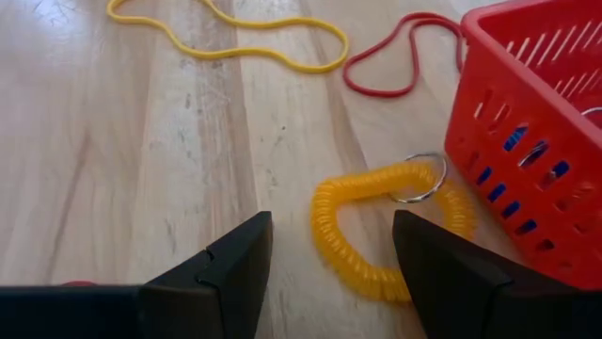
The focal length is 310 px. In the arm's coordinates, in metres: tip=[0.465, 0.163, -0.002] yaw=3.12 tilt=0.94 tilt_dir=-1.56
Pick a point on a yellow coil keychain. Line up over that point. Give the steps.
Yellow coil keychain: at (376, 240)
Going straight down, the gripper lands at: (331, 222)
Gap right in the image: about 0.015 m
Gap up in the image: about -0.008 m
Image right, in the arm's axes = (cos(yaw), sin(yaw)) = (cos(3.12), sin(3.12)) = (-1.000, 0.022)
Image up, in the arm's axes = (-sin(yaw), cos(yaw)) = (-0.022, -1.000)
Move = gap right * image right + gap up * image up = 0.015 * (-1.000, 0.022) + (-0.008) * (-0.022, -1.000) = (-0.015, 0.008) m
New position = tip + move = (0.465, 0.163) + (-0.015, 0.008) = (0.450, 0.171) m
Distance to move = sqrt((-0.015)^2 + 0.008^2) = 0.017 m
Lined up before moving (within 0.02 m)? 0.017 < 0.02, so yes
